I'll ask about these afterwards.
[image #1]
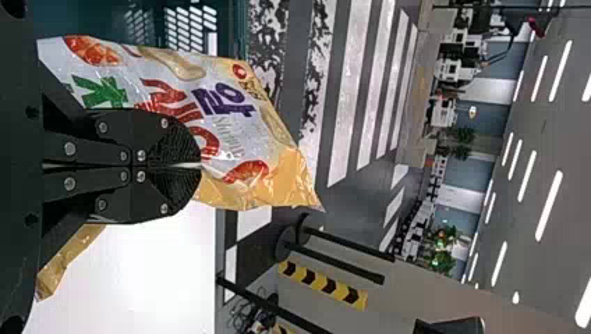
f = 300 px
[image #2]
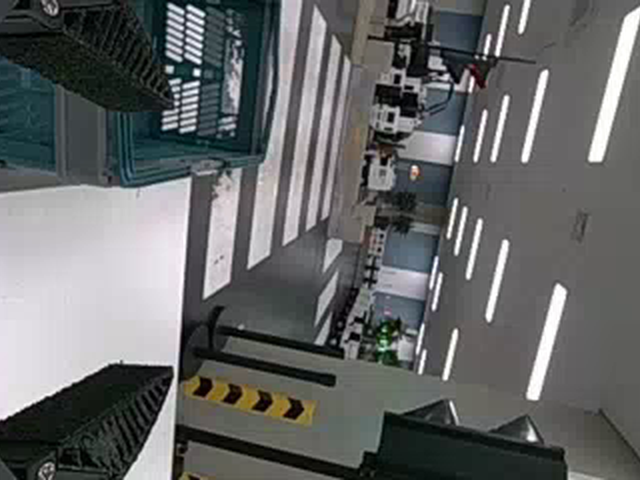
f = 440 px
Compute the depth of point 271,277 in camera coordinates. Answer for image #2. 4.10 m or so.
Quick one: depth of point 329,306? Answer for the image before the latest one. Estimated at 2.50 m.
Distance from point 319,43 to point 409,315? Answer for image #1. I get 2.21 m.
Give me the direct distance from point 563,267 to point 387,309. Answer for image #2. Just about 9.06 m.
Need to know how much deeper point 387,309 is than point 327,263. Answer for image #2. Something like 5.69 m.
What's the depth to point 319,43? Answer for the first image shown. 2.43 m, roughly.
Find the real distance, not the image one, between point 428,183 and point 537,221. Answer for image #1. 8.29 m
